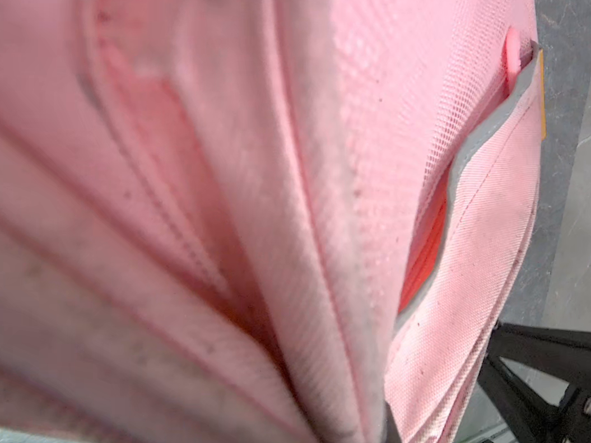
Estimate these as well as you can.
Is the spot at pixel (567, 87) at a shallower depth than the spot at pixel (538, 402)?
[A] Yes [B] No

B

What's farther from the viewpoint: the spot at pixel (589, 185) or the spot at pixel (548, 356)?
[A] the spot at pixel (589, 185) [B] the spot at pixel (548, 356)

A

From where this photo was taken, how far away is the spot at pixel (585, 66)?
[A] 30 cm [B] 121 cm [C] 60 cm [D] 242 cm

C

